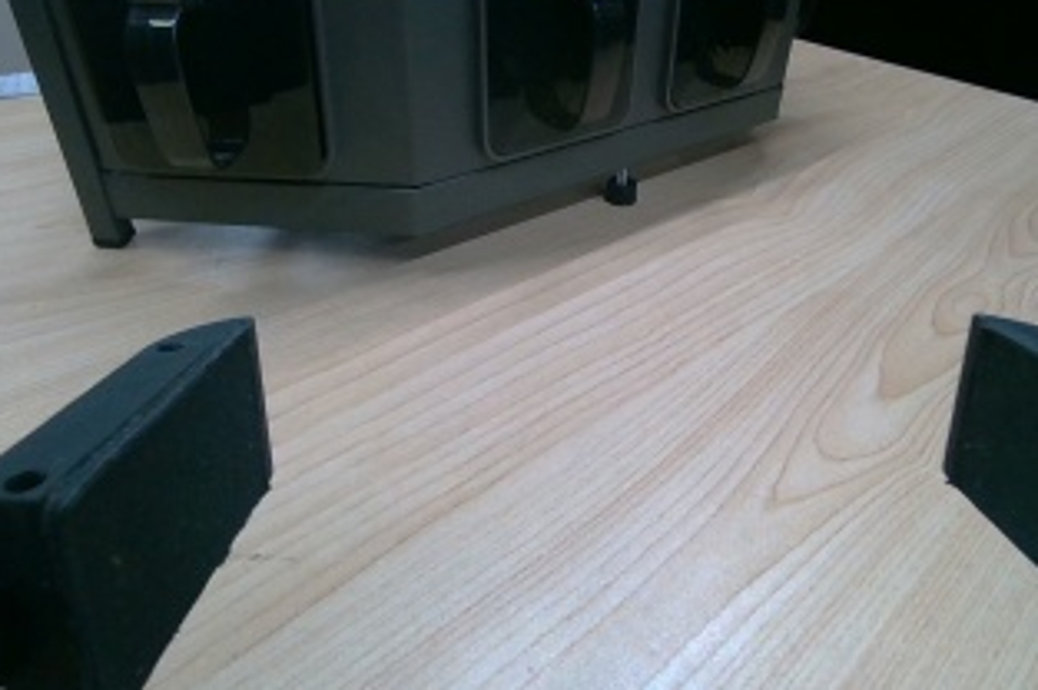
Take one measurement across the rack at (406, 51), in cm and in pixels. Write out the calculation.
Actual size ~ 35.4 cm
Edges: (38, 74), (784, 74)
Size in pixels = 784 - 38 = 746 px
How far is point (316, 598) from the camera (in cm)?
17.3
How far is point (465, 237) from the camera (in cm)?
33.2
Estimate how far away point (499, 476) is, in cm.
21.0
